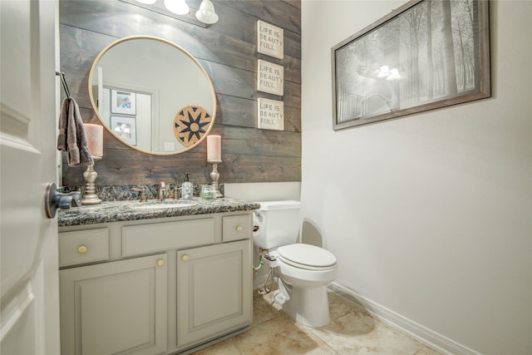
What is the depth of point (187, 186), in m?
1.696
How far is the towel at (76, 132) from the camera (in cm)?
113.6
